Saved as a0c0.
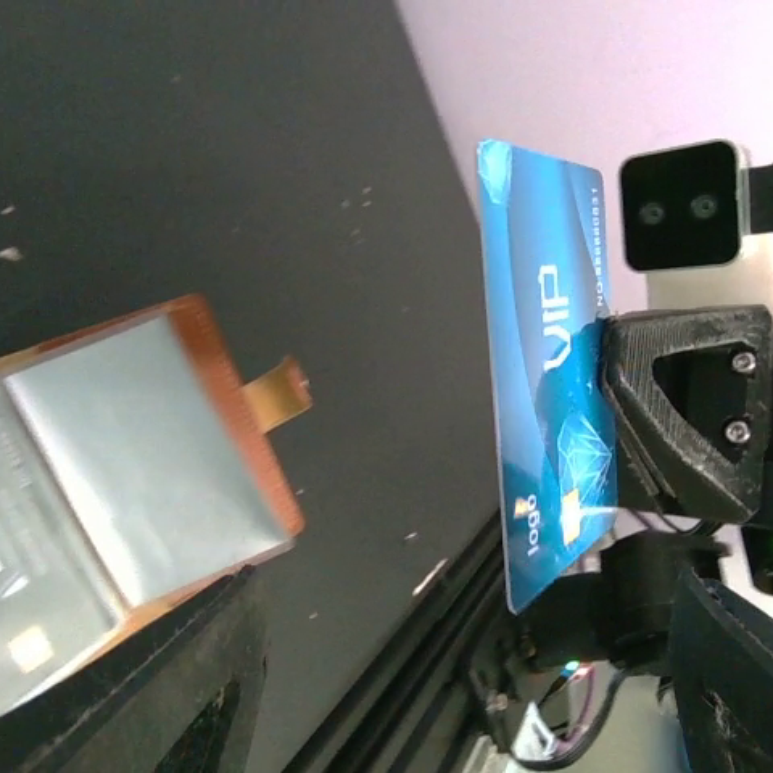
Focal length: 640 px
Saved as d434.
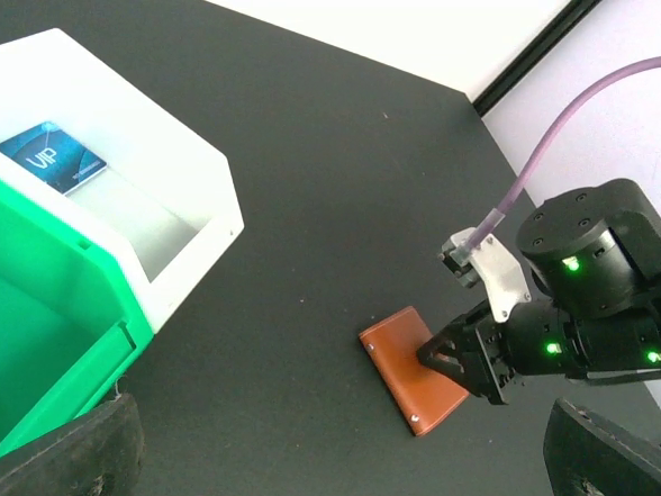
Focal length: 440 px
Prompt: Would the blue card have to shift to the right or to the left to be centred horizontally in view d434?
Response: right

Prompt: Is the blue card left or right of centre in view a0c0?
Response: right

